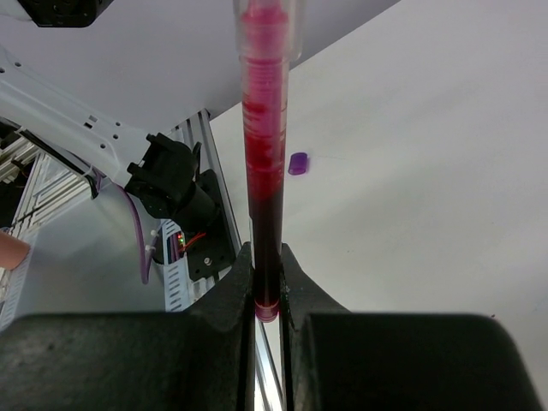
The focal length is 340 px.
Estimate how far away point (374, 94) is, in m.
0.508
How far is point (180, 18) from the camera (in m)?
0.598
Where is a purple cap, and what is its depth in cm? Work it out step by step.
Position in the image: (300, 158)
Edges: (298, 152), (298, 175)
Size in pixels = 175 - 152 = 23 px
True size ~ 3.5 cm
Distance from the camera = focal length * true size / size in pixels = 340 * 3.5 / 23 = 51.7 cm
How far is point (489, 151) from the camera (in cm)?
37.1
